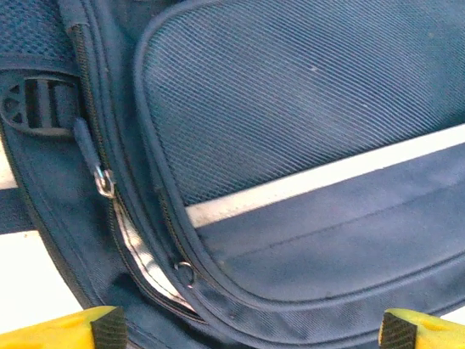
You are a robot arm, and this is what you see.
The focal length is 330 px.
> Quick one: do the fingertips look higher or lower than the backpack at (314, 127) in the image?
lower
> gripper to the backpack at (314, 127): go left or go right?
right
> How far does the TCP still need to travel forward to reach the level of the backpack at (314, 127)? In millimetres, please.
101
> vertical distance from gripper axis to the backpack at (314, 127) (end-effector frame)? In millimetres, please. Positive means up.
31
